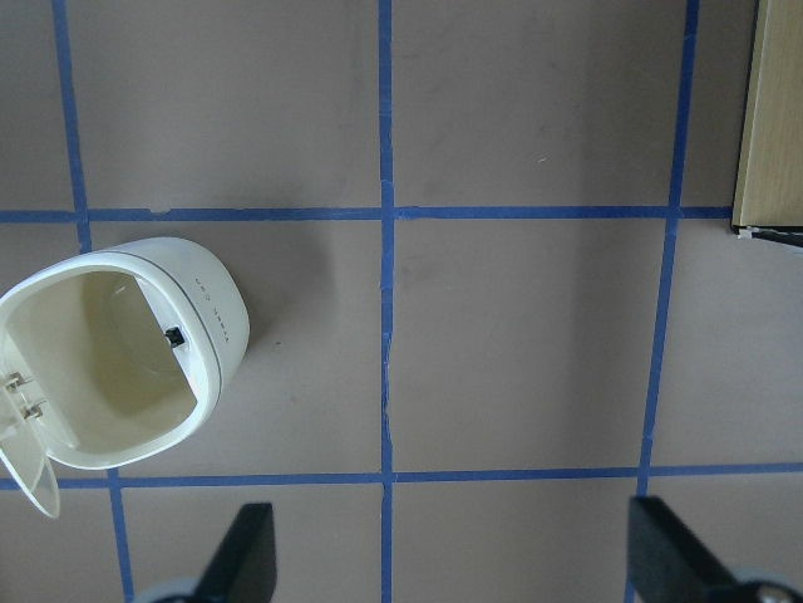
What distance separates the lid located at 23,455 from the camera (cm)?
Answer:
Roughly 32.5 centimetres
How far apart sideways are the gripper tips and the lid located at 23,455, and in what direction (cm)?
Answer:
22.7 centimetres to the left
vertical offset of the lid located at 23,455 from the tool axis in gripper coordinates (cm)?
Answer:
4.3 centimetres down
